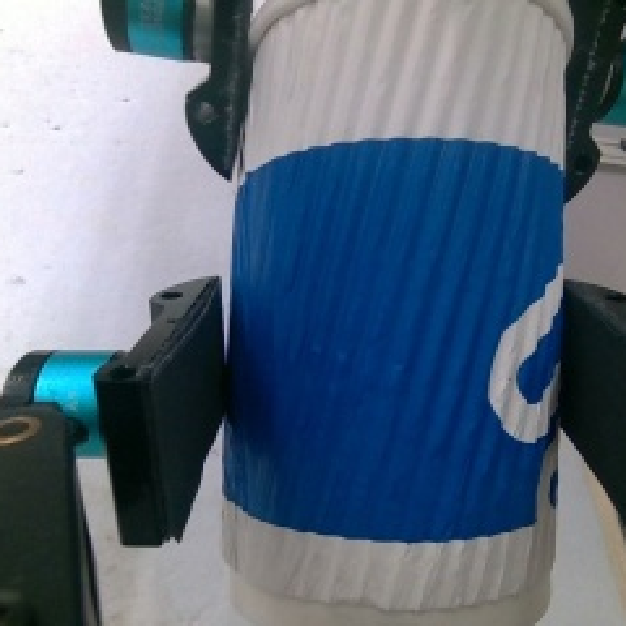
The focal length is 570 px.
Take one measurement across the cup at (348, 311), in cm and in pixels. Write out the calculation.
Actual span: about 4.6 cm
Edges: (231, 308), (562, 317)
Span in pixels = sqrt((562 - 231)^2 + (317 - 308)^2) = 331 px
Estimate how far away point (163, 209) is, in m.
0.225
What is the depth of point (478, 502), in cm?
7.1
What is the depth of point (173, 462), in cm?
7.1
